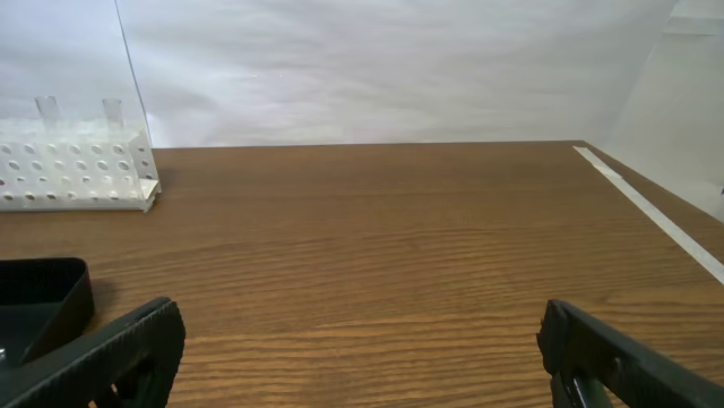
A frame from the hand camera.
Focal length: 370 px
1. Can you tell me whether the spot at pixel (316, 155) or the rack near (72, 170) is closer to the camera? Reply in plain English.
Checking the spot at pixel (316, 155) against the rack near (72, 170), the one with less depth is the rack near (72, 170).
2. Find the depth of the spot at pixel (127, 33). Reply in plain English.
In camera coordinates, the spot at pixel (127, 33) has a depth of 50.0 cm.
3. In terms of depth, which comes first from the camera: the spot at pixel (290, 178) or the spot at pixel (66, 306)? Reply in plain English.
Out of the spot at pixel (290, 178) and the spot at pixel (66, 306), closest to the camera is the spot at pixel (66, 306).
